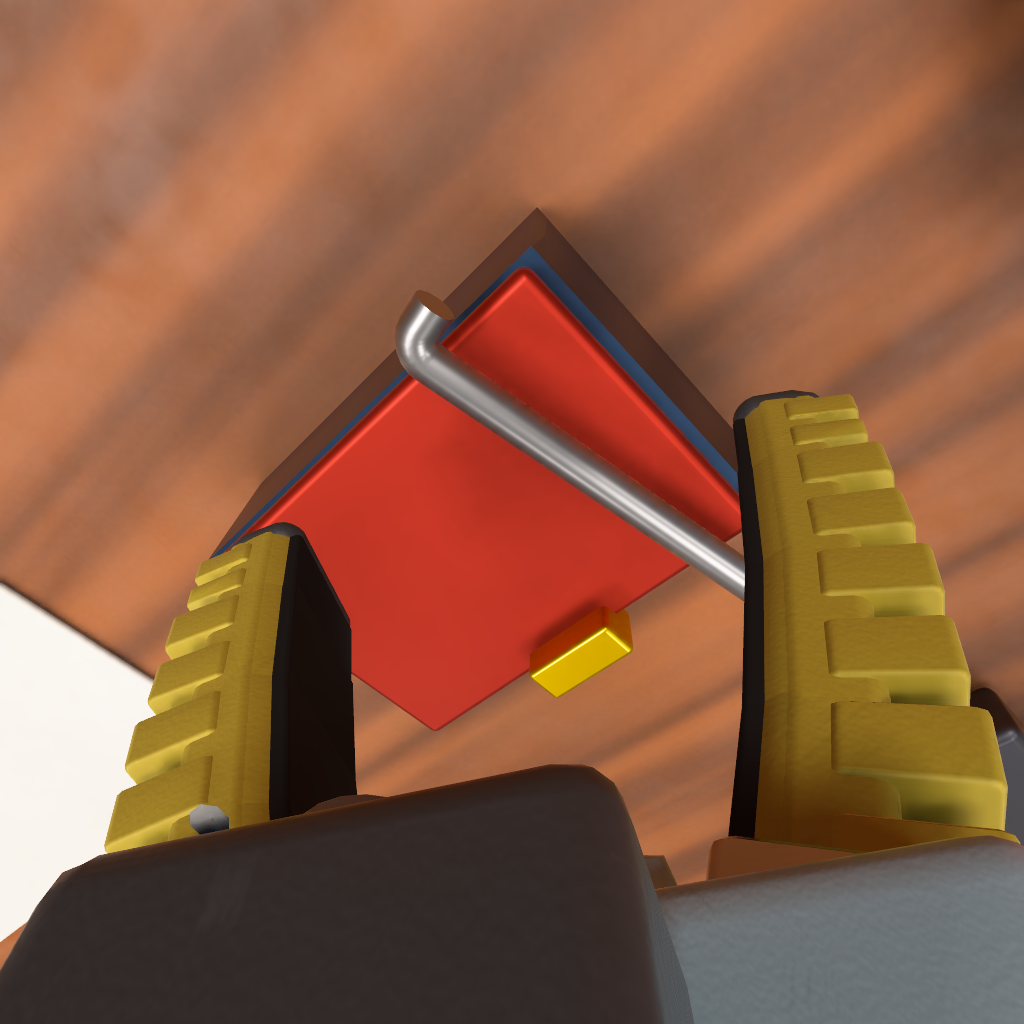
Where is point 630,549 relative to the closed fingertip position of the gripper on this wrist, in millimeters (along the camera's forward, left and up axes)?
(70, -31, -7)

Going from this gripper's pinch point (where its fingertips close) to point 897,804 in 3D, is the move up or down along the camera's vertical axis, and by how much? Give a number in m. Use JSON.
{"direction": "down", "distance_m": 0.021}

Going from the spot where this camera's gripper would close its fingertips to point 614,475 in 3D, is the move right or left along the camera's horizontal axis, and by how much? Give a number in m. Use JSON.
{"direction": "right", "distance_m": 0.022}

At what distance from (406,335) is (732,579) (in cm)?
10.2

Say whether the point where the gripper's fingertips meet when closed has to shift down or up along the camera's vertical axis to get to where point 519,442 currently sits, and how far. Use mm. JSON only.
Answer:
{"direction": "up", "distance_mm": 21}

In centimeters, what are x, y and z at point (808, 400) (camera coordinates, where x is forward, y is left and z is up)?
(12.3, -4.9, 1.8)

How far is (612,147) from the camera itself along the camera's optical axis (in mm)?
209

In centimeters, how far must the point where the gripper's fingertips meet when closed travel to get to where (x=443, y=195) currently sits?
12.5

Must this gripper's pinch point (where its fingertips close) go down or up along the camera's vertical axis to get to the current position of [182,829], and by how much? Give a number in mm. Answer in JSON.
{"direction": "down", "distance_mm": 31}

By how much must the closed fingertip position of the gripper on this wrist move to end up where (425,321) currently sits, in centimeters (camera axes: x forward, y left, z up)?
(1.7, 2.1, 4.5)

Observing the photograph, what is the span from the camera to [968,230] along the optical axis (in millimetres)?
215

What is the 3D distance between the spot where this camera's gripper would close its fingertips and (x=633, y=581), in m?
0.09

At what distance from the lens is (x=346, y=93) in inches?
8.09

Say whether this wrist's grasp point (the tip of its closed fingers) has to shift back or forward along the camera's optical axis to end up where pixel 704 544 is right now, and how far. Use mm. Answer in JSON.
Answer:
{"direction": "forward", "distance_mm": 45}

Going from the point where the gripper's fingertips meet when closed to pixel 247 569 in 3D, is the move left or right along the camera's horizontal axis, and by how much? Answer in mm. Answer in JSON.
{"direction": "left", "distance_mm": 49}

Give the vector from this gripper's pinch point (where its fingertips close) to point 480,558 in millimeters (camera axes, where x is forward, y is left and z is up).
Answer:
(74, 12, -9)

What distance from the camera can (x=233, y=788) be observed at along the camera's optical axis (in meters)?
0.09

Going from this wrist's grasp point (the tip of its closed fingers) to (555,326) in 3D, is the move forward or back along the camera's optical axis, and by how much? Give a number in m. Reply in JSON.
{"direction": "forward", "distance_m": 0.036}
